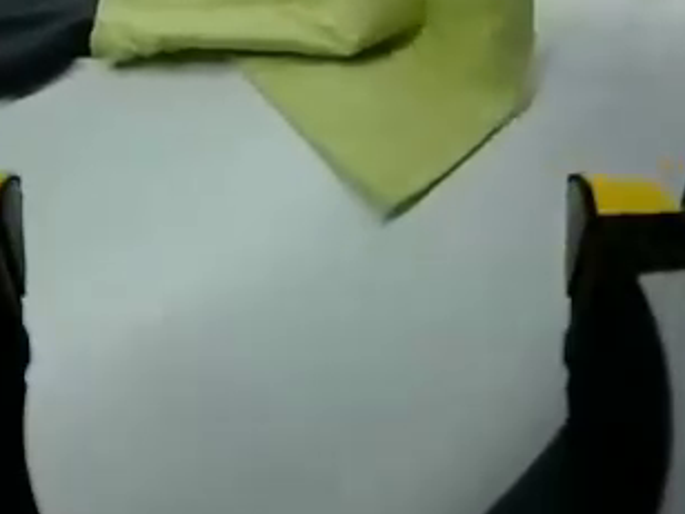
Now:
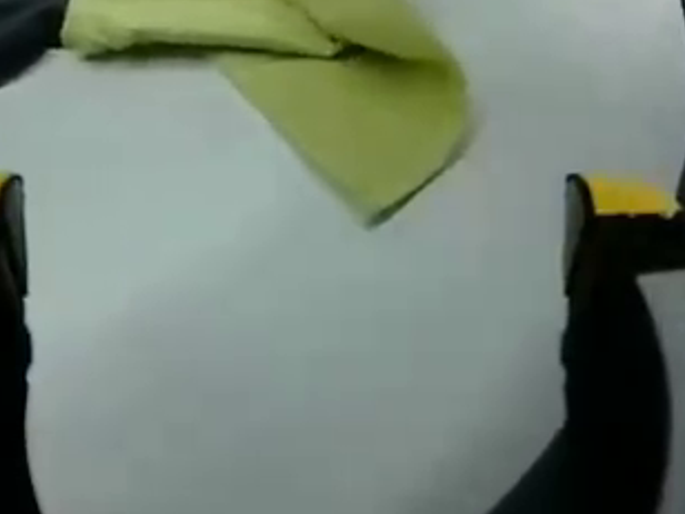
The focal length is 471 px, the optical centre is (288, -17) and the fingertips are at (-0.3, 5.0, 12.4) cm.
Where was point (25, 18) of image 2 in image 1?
[55, 31]
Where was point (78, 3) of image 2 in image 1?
[105, 13]
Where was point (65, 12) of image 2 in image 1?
[93, 22]
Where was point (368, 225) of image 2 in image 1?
[383, 221]
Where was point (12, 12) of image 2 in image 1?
[40, 24]
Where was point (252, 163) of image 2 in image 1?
[272, 163]
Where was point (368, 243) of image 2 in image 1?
[382, 239]
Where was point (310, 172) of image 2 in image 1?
[329, 170]
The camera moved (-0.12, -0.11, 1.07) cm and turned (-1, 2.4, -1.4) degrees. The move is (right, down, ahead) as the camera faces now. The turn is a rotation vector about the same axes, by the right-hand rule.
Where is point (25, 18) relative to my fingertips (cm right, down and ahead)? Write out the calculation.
Match in image 1: (55, 31)
Lens distortion: too large to triangulate
Estimated depth ≈ 24.6 cm
Right of the camera ≈ -15.6 cm
Down from the camera ≈ 2.1 cm
Offset = (right, down, depth) − fingertips = (-15.6, 2.1, 24.6) − (-0.3, 5.0, 12.4) = (-15.3, -2.9, 12.2) cm
Between the fingers? no
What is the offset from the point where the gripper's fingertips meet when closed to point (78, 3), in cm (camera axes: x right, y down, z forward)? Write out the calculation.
Match in image 1: (105, 13)
Lens distortion: too large to triangulate
Estimated depth ≈ 26.8 cm
Right of the camera ≈ -12.9 cm
Down from the camera ≈ 1.2 cm
Offset = (right, down, depth) − fingertips = (-12.9, 1.2, 26.8) − (-0.3, 5.0, 12.4) = (-12.6, -3.8, 14.4) cm
Between the fingers? no
